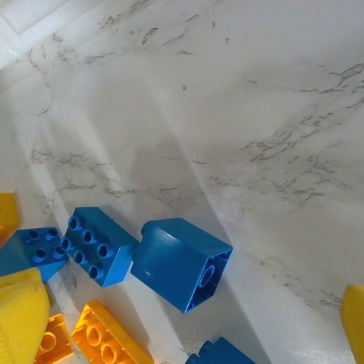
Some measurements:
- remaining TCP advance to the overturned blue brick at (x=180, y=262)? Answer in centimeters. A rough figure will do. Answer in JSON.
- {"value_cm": 5}
